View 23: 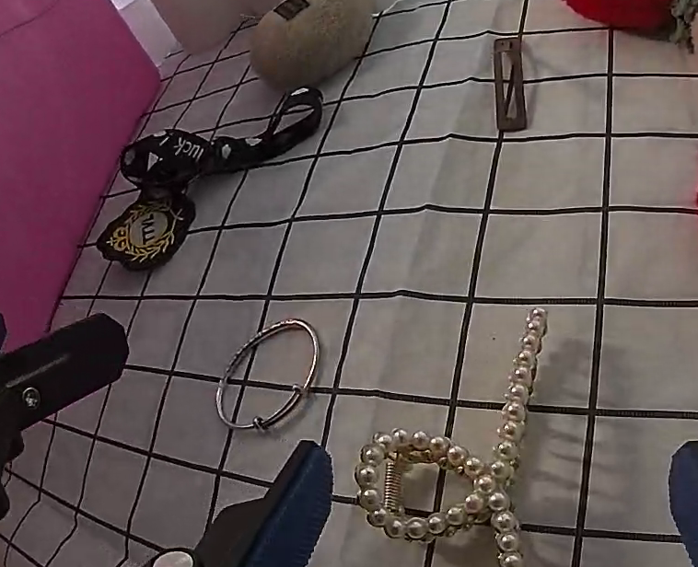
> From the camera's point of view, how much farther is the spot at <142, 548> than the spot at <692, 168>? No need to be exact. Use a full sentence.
From the camera, the spot at <142, 548> is more distant than the spot at <692, 168> by 3 centimetres.
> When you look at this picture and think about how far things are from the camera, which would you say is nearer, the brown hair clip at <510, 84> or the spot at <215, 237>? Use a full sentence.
Measured from the camera, the closer of the brown hair clip at <510, 84> and the spot at <215, 237> is the brown hair clip at <510, 84>.
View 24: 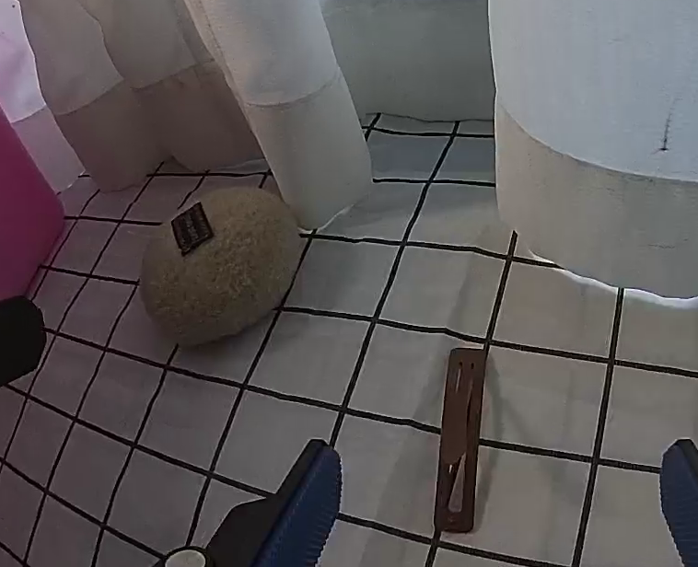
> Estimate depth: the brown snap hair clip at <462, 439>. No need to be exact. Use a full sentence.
The brown snap hair clip at <462, 439> sits 19 centimetres from the camera.
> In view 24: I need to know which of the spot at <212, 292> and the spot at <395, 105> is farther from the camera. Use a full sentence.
Of the spot at <212, 292> and the spot at <395, 105>, the more remote from the camera is the spot at <395, 105>.
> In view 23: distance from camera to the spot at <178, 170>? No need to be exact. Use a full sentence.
The spot at <178, 170> has a depth from the camera of 32 centimetres.
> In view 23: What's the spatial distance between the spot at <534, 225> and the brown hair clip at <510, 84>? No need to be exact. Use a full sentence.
The spot at <534, 225> and the brown hair clip at <510, 84> are 8 centimetres apart.
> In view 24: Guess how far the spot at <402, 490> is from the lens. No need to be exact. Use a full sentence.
As far as I can tell, the spot at <402, 490> is 19 centimetres from the camera.
